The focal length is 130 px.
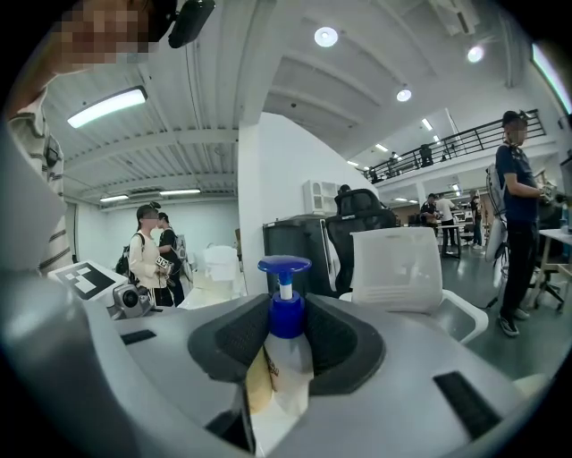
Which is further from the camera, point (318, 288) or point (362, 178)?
point (362, 178)

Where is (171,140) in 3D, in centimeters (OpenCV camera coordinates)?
(-176.5, -136.0, 149.0)

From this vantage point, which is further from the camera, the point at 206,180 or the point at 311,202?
the point at 206,180

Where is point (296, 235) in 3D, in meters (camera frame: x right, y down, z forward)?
(0.089, 0.055, 1.165)

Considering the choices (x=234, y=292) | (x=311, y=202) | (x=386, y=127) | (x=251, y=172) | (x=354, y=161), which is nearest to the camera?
(x=234, y=292)

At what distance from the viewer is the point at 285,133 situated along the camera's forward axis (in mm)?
2560

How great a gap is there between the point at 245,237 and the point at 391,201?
6.426m

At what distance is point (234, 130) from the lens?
5.848ft

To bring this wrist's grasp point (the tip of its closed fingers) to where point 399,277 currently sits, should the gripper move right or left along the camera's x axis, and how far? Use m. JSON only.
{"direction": "right", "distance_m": 0.571}

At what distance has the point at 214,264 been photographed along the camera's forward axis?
84.8cm

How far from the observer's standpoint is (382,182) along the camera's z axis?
4573 millimetres

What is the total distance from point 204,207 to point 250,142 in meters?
3.293

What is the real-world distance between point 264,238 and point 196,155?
2380 millimetres

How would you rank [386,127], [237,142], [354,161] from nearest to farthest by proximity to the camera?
[237,142] → [386,127] → [354,161]

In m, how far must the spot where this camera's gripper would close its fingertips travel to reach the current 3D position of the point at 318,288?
1.229

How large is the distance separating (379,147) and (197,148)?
283.45 inches

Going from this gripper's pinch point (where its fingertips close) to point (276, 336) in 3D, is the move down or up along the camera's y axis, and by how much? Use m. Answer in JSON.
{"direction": "down", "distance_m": 0.035}

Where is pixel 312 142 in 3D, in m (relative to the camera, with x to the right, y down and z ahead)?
(0.614, -2.021, 2.825)

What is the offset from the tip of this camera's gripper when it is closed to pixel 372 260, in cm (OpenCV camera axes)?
(44.4, 10.6, 50.6)

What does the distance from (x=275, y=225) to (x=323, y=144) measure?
2860mm

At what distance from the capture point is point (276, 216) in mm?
2389

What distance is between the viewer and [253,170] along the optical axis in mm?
1469

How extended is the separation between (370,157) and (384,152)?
0.755 m

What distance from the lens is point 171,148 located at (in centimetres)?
182.9

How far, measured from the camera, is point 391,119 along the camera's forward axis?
3.593m

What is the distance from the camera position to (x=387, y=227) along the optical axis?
657mm

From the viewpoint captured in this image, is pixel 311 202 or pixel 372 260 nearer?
pixel 372 260
